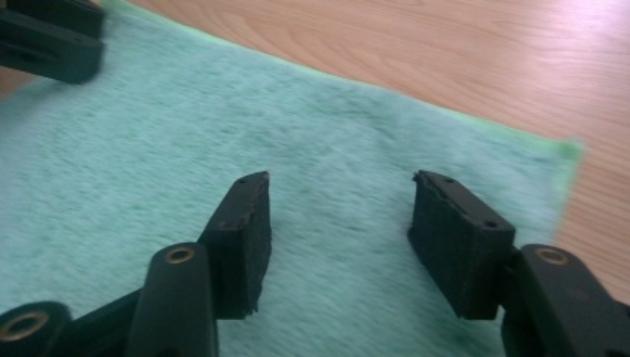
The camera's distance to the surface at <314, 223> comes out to 0.114m.
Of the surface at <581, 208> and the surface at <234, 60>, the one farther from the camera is the surface at <234, 60>.
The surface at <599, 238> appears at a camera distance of 0.102m.
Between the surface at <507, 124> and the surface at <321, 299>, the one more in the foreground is the surface at <321, 299>.
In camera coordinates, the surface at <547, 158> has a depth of 0.119m.
